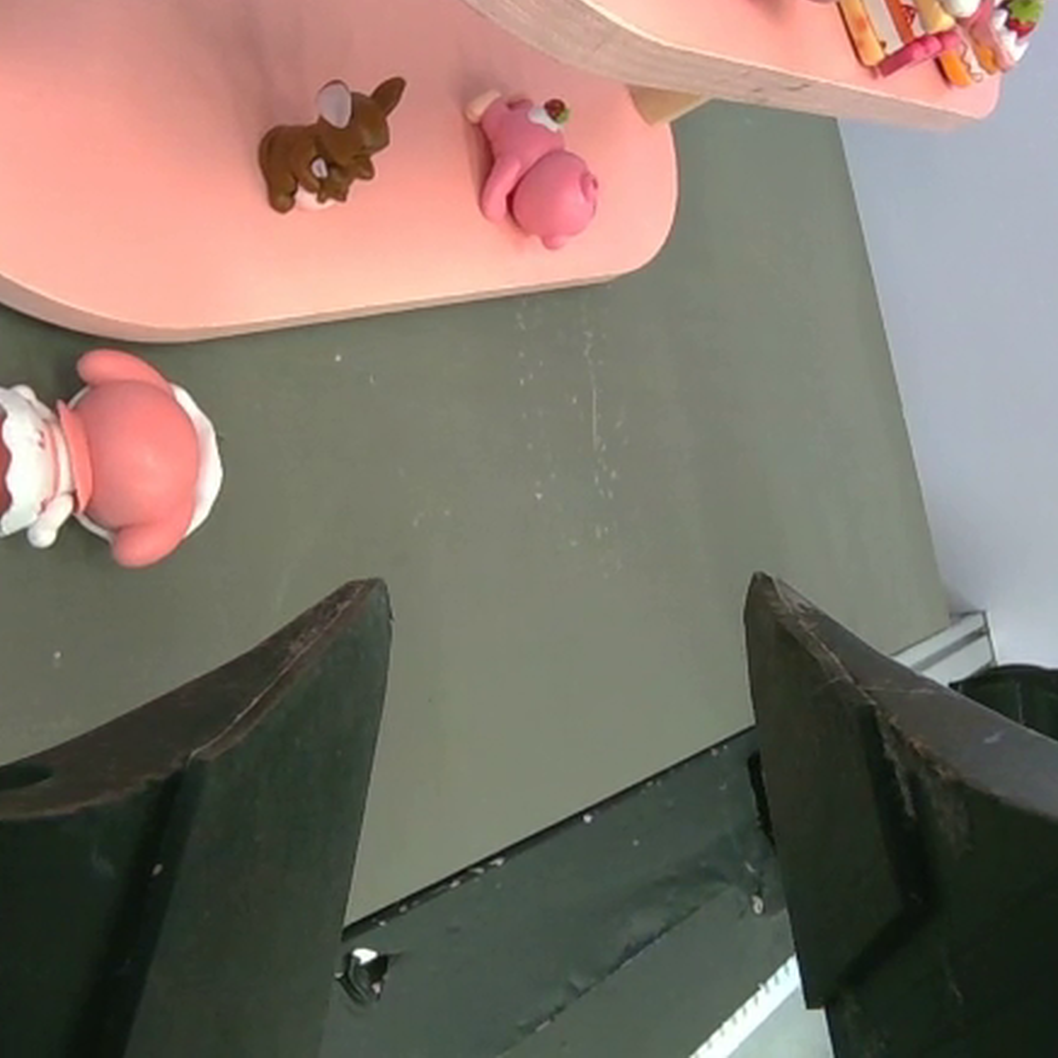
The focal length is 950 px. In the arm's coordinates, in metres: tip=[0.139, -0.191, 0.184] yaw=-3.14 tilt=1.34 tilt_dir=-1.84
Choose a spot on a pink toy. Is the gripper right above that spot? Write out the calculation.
Pink toy: pixel (122, 458)
Spot straight below the gripper: (88, 689)
Offset right in the image ~ -0.015 m (measured parallel to the ground, though from here the point appears right of the landing spot)
Offset up in the image ~ 0.055 m
Image right, in the arm's axes = (cos(yaw), sin(yaw)) = (cos(-3.14), sin(-3.14)) = (-1.000, -0.002)
Image up, in the arm's axes = (-sin(yaw), cos(yaw)) = (0.002, -1.000)
Move = offset right * image right + offset up * image up = -0.015 * (-1.000, -0.002) + 0.055 * (0.002, -1.000) = (0.015, -0.055) m
New position = tip + move = (0.139, -0.191) + (0.015, -0.055) = (0.154, -0.246) m
Length of the move = sqrt(0.015**2 + (-0.055)**2) = 0.057 m
Lined up (within 0.02 m)? 0.057 >= 0.02, so no
